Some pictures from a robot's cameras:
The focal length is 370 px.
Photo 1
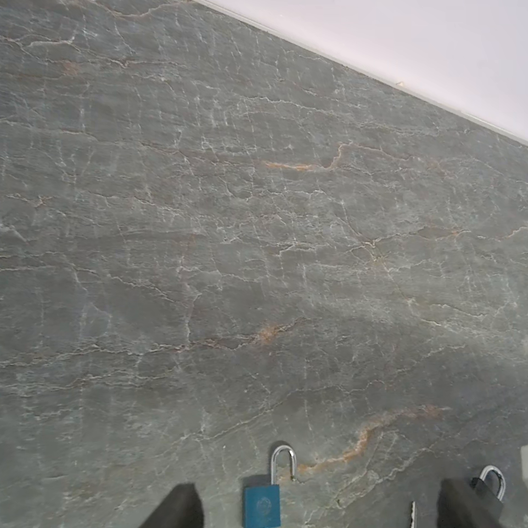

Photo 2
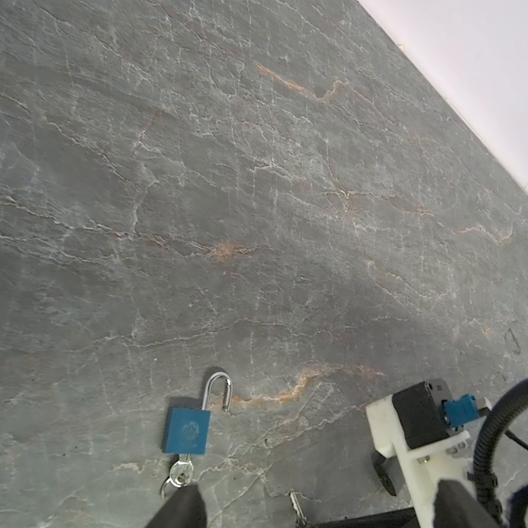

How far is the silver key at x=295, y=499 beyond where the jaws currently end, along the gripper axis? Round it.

Around 12 cm.

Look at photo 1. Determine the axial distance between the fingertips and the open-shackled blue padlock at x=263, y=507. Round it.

Around 10 cm.

